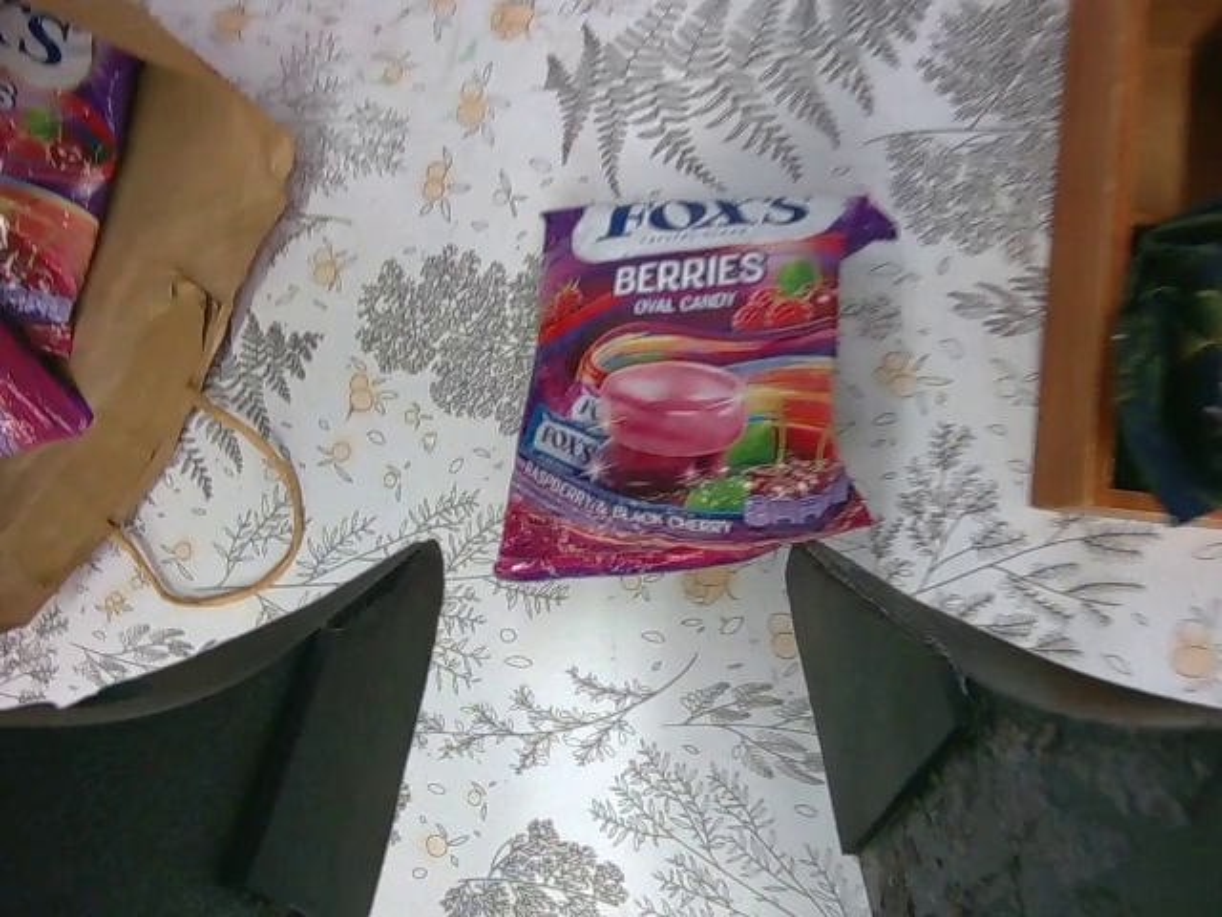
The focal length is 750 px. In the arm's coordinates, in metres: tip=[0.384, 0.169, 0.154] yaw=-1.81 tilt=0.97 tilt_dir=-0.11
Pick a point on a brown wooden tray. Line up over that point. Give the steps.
Brown wooden tray: at (1165, 125)
Where the gripper would land: (674, 549)
Offset right in the picture ≈ 0.173 m
Offset up in the picture ≈ 0.149 m
Picture right, in the arm's axes = (cos(yaw), sin(yaw)) = (cos(-1.81), sin(-1.81)) = (-0.237, -0.972)
Picture up, in the arm's axes = (-sin(yaw), cos(yaw)) = (0.972, -0.237)
Move = offset right * picture right + offset up * picture up = 0.173 * (-0.237, -0.972) + 0.149 * (0.972, -0.237) = (0.104, -0.203) m
Goal = tip + move = (0.384, 0.169) + (0.104, -0.203) = (0.488, -0.034) m
Length of the move = sqrt(0.104^2 + (-0.203)^2) = 0.228 m
Lined up before the move (within 0.02 m)? 0.228 >= 0.02, so no
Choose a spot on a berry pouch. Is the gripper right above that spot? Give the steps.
Berry pouch: at (676, 447)
Where the gripper would land: (674, 549)
Offset right in the picture ≈ 0.002 m
Offset up in the picture ≈ 0.032 m
Picture right, in the arm's axes = (cos(yaw), sin(yaw)) = (cos(-1.81), sin(-1.81)) = (-0.237, -0.972)
Picture up, in the arm's axes = (-sin(yaw), cos(yaw)) = (0.972, -0.237)
Move = offset right * picture right + offset up * picture up = 0.002 * (-0.237, -0.972) + 0.032 * (0.972, -0.237) = (0.031, -0.010) m
Goal = tip + move = (0.384, 0.169) + (0.031, -0.010) = (0.415, 0.159) m
Length of the move = sqrt(0.031^2 + (-0.010)^2) = 0.033 m
Lined up (within 0.02 m)? 0.033 >= 0.02, so no
